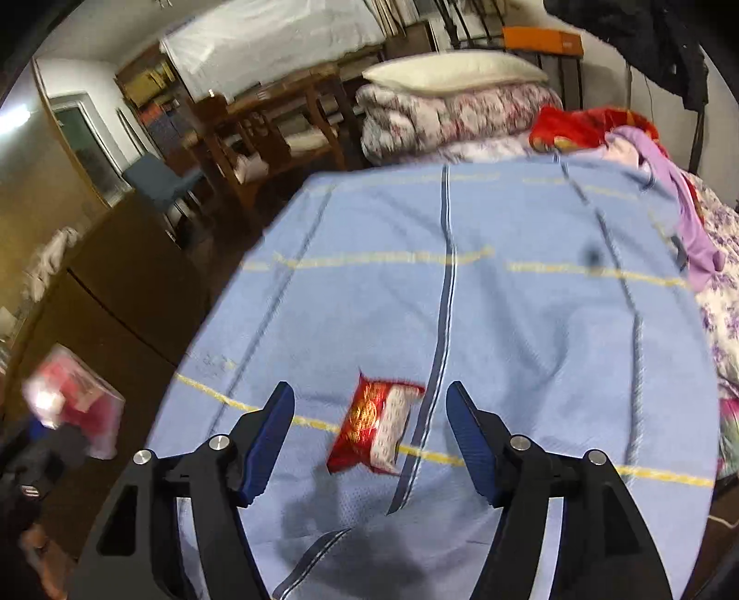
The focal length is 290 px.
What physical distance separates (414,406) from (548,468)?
11.3 cm

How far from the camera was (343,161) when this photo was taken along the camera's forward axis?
2.984 feet

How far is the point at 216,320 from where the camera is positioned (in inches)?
11.51

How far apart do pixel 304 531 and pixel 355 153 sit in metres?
1.514

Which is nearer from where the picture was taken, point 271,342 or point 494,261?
point 494,261

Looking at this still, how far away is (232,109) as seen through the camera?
633mm

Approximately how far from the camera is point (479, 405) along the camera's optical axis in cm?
15.6

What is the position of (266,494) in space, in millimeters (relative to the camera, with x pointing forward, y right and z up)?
(159, -73, -125)

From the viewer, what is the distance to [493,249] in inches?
8.89

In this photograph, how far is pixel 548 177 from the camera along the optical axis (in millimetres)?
269

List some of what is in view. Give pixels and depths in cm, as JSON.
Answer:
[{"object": "blue blanket", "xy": [508, 323], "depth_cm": 17.8}, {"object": "red snack packet", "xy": [377, 427], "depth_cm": 15.2}]

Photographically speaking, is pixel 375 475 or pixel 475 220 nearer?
pixel 375 475

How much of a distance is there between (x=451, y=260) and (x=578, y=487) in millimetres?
203

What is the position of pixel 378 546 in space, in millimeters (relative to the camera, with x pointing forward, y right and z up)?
(110, 3, -119)

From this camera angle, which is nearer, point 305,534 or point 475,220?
point 305,534

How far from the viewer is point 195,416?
8.61 inches

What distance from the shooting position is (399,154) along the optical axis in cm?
83.8

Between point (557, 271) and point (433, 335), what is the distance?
11.7 cm
